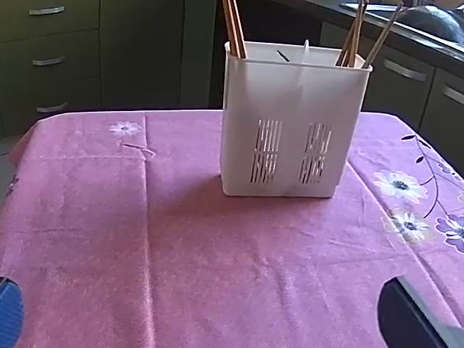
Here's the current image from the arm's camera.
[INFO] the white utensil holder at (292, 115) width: 14.0 cm
